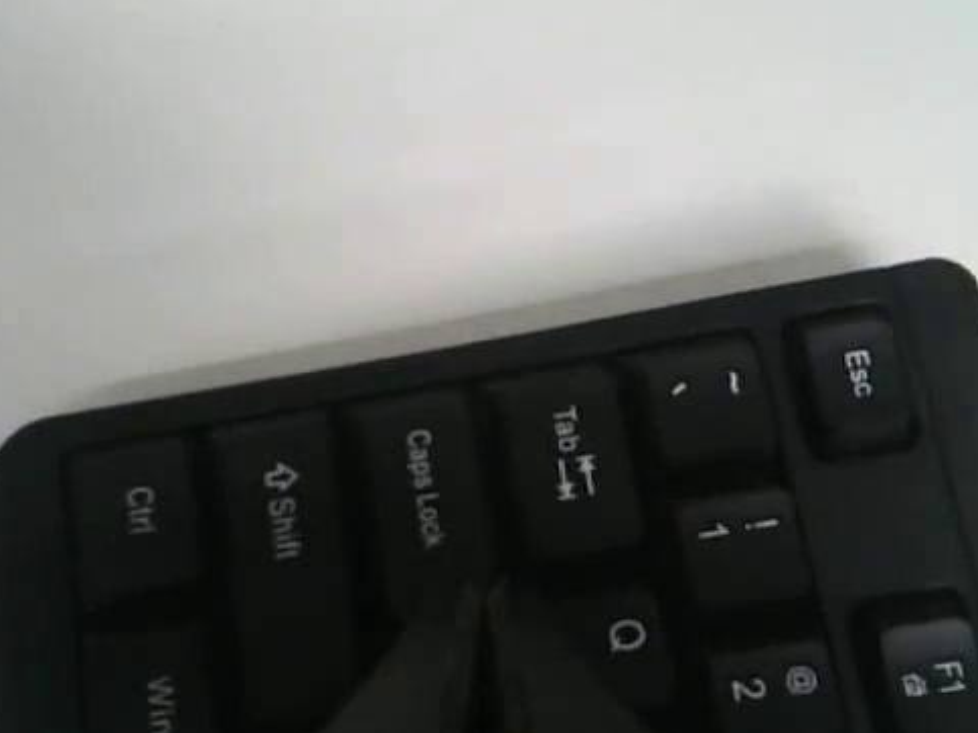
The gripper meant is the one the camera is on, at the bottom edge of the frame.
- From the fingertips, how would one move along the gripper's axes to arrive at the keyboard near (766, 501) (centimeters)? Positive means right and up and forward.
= (+3.5, +2.2, +1.2)
